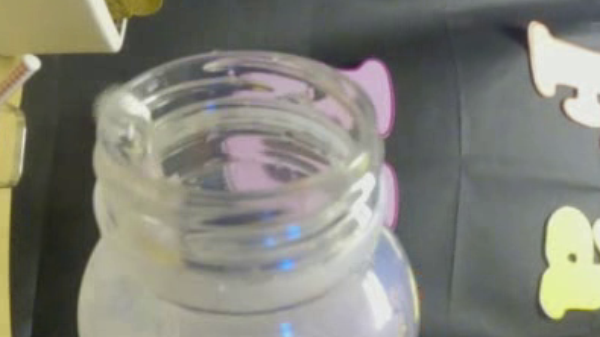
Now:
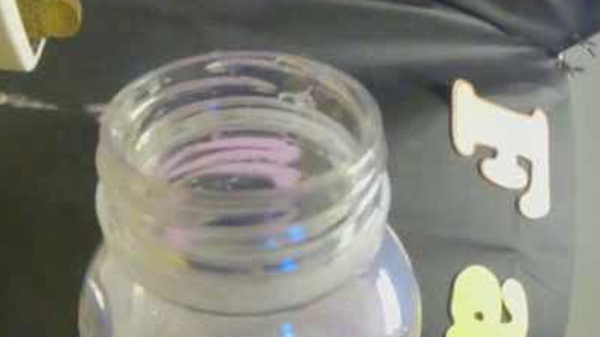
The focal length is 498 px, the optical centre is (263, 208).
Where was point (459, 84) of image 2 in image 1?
[534, 25]
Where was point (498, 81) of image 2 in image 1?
[572, 20]
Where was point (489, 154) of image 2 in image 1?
[570, 93]
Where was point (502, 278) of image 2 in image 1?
[592, 218]
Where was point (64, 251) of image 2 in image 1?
hidden
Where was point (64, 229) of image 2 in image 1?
hidden
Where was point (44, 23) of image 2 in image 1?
[127, 4]
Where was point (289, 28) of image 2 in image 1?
out of view
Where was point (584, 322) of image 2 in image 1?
out of view
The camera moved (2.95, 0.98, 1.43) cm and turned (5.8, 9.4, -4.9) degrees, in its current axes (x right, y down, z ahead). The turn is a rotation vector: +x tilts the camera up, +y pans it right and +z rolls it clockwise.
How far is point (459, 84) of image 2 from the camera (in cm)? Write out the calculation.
Match in image 1: (534, 25)
Lens distortion: too large to triangulate
Depth by eye ≈ 103.7 cm
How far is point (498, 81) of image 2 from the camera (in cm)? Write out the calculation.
Match in image 1: (572, 20)
Lens distortion: too large to triangulate
Depth by eye ≈ 110.0 cm
